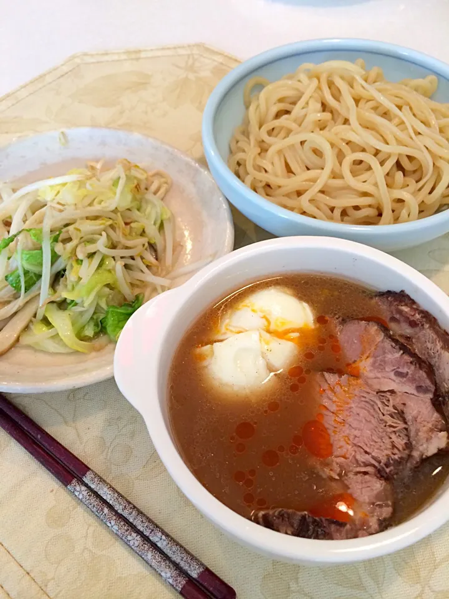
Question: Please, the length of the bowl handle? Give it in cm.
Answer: 5.4 centimetres

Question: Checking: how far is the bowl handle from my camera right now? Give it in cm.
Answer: 31.9 centimetres

